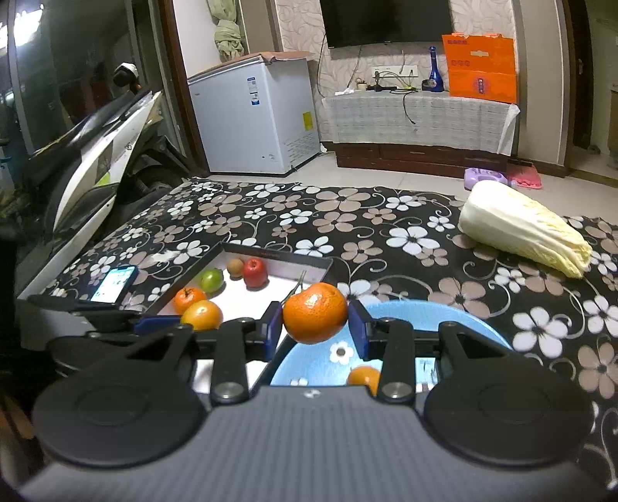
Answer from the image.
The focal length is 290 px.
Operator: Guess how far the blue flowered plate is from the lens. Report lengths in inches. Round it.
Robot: 9 inches.
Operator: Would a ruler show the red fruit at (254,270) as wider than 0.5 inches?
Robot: Yes.
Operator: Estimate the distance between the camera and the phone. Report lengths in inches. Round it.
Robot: 15 inches.
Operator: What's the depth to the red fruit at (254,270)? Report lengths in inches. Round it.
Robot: 13 inches.
